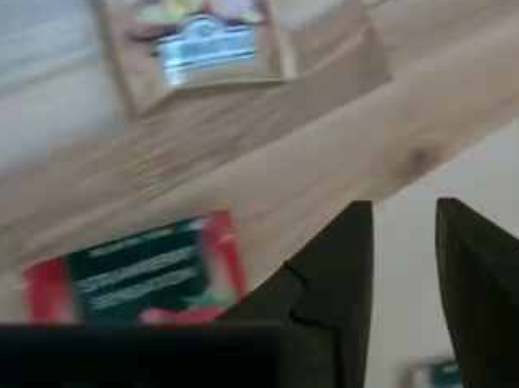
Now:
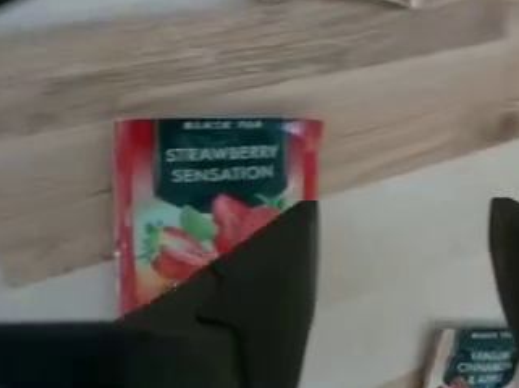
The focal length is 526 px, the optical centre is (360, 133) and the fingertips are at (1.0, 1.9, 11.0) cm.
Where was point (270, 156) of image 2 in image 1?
[186, 257]
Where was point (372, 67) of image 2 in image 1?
[267, 145]
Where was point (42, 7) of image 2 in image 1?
out of view
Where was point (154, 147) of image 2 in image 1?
[68, 283]
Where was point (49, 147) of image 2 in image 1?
out of view
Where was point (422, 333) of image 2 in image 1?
[396, 379]
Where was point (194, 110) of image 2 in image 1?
[101, 236]
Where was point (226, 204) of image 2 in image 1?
[155, 315]
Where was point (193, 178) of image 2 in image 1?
[114, 301]
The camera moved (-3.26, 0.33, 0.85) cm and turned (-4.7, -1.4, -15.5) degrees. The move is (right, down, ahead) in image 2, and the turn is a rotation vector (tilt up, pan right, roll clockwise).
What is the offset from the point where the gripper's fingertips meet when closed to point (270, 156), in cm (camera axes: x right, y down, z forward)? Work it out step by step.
In image 1: (186, 257)
Lens distortion: small
Without the rotation = (186, 257) rotated by (4.7, 1.4, 15.5) degrees = (182, 164)
Shift in x = 182 - 270 = -88 px
Pixels from centre = 182 - 360 = -178 px
Depth = (focal length * move right - pixels from centre * move ahead) / shift = (526 * (-3.26) - (-178) * 0.85) / (-88) = (-1714.76 - (-151.3)) / (-88) = -1563.46 / (-88) = 17.8 cm
Right of the camera = (x - centre x) * depth / focal length = (270 - 360) * 17.8 / 526 = -3.0 cm
Down from the camera = (y - centre y) * depth / focal length = (156 - 133) * 17.8 / 526 = 0.8 cm
Offset = (right, down, depth) - fingertips = (-3.0, 0.8, 17.8) - (1.0, 1.9, 11.0) = (-4.0, -1.1, 6.8) cm
If I closed now, would that point be between the fingertips? no
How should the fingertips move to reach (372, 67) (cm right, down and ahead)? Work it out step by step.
In image 1: (267, 145)
Lens distortion: small
Without the rotation = (267, 145) rotated by (4.7, 1.4, 15.5) degrees = (286, 79)
Shift in x = 286 - 372 = -86 px
Pixels from centre = 286 - 360 = -74 px
Depth = (focal length * move right - pixels from centre * move ahead) / shift = (526 * (-3.26) - (-74) * 0.85) / (-86) = (-1714.76 - (-62.9)) / (-86) = -1651.86 / (-86) = 19.2 cm
Right of the camera = (x - centre x) * depth / focal length = (372 - 360) * 19.2 / 526 = 0.4 cm
Down from the camera = (y - centre y) * depth / focal length = (67 - 133) * 19.2 / 526 = -2.4 cm
Offset = (right, down, depth) - fingertips = (0.4, -2.4, 19.2) - (1.0, 1.9, 11.0) = (-0.6, -4.3, 8.2) cm
If I closed now, would that point be between the fingertips? no
